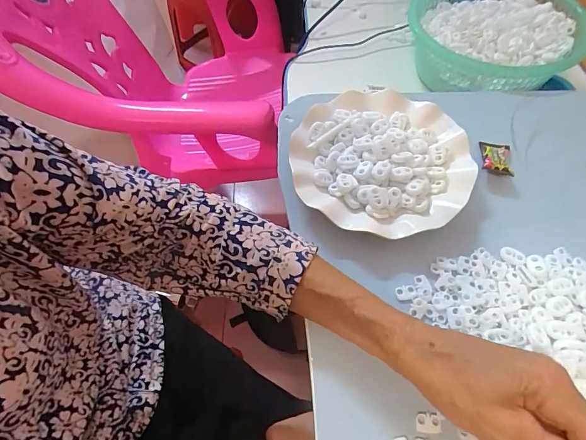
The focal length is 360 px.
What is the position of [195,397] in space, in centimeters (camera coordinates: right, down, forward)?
(-11.2, 20.3, 40.7)

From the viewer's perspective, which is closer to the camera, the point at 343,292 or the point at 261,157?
the point at 343,292

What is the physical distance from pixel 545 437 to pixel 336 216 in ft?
0.688

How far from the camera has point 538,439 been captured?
192mm

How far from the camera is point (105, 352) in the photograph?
1.168ft

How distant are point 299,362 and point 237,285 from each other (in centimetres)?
77.1

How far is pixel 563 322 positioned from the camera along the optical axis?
0.943ft

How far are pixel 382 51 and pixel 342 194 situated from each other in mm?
419

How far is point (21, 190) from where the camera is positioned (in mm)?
214

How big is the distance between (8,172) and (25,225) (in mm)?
34

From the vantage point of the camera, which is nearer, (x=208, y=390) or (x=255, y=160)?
(x=208, y=390)

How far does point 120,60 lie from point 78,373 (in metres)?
0.761

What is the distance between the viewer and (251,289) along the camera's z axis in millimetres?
289

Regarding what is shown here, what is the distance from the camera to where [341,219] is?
0.334 m

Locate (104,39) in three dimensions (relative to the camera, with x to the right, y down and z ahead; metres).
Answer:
(-0.423, -0.406, 0.800)

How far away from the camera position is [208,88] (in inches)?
42.62

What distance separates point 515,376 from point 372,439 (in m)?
0.114

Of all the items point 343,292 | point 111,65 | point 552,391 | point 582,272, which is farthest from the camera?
point 111,65

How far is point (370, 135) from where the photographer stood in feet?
1.245

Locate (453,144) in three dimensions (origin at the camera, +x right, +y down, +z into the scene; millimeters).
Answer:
(169, -79, 374)

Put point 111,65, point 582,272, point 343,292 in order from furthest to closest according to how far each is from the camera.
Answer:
point 111,65 > point 582,272 > point 343,292

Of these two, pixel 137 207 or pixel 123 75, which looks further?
pixel 123 75

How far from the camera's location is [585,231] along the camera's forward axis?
1.131 feet
